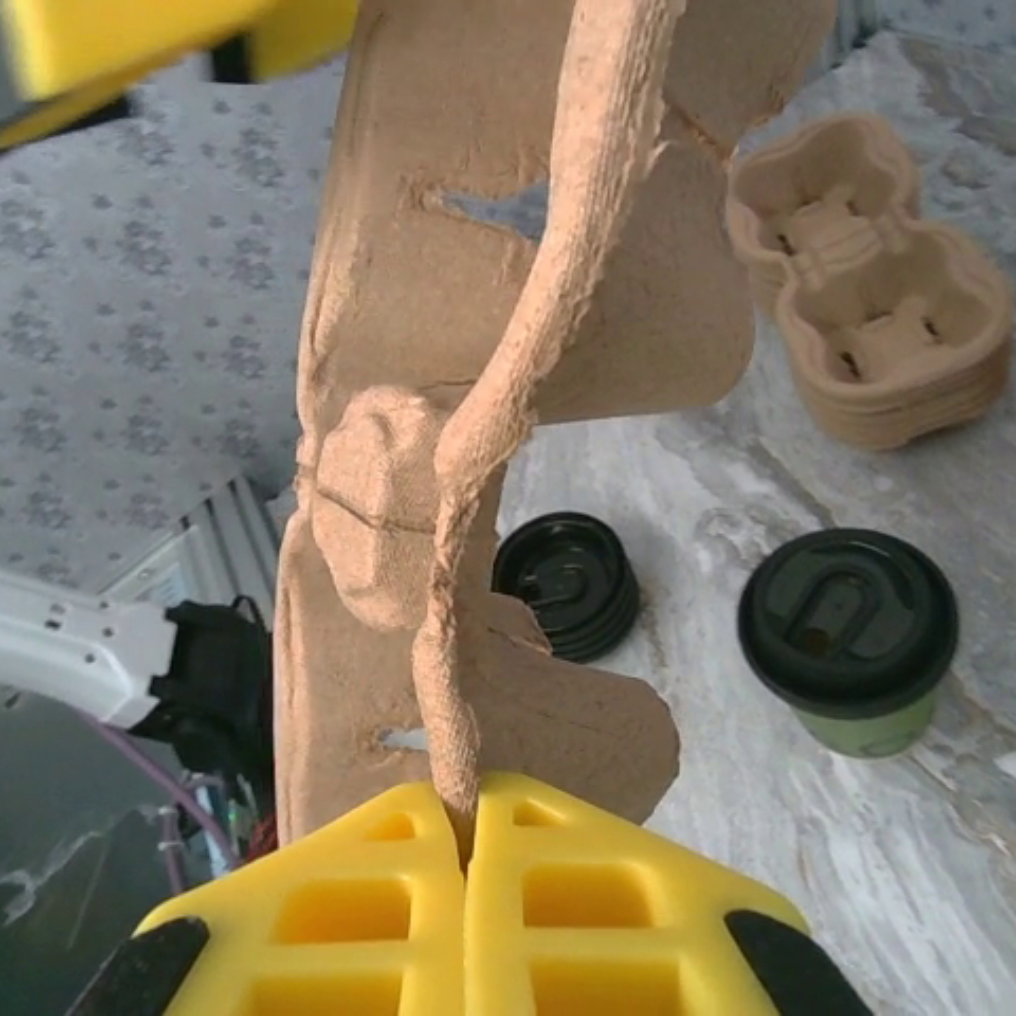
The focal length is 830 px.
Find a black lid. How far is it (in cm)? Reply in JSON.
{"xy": [847, 614], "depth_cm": 34.9}
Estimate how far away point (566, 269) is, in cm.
7.2
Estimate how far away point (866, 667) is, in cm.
33.1
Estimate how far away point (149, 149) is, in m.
0.61
